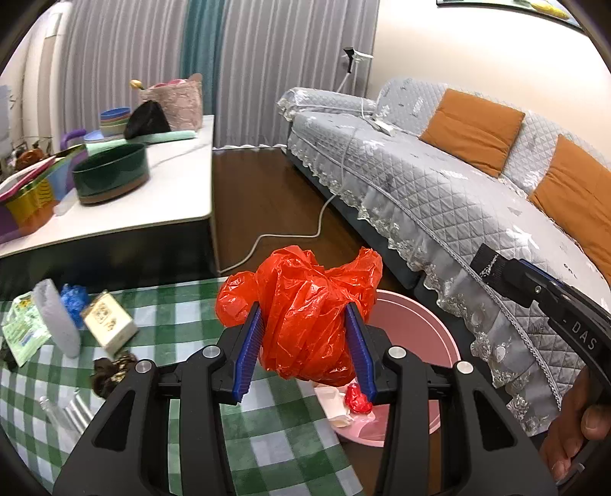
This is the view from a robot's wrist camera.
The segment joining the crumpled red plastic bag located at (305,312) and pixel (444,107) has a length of one hundred thirty-six centimetres.
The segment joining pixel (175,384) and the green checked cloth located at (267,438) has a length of sixteen centimetres.
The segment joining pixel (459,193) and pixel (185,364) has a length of sixty centimetres.
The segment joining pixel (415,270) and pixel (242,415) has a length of fifty-nine centimetres.
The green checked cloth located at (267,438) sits sixteen centimetres from the camera.
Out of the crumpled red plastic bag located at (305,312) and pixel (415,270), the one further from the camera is pixel (415,270).
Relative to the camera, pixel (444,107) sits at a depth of ninety-three centimetres.
